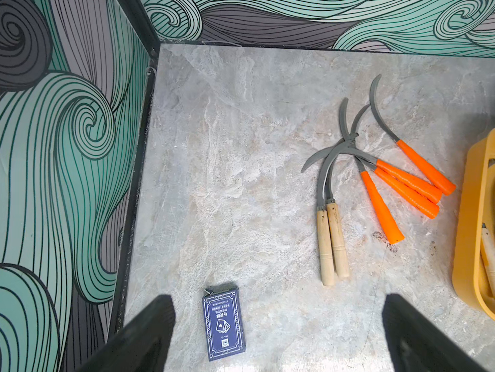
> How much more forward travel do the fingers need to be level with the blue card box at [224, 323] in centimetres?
17.2 centimetres
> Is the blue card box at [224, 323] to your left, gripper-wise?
Yep
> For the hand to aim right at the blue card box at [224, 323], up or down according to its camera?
Down
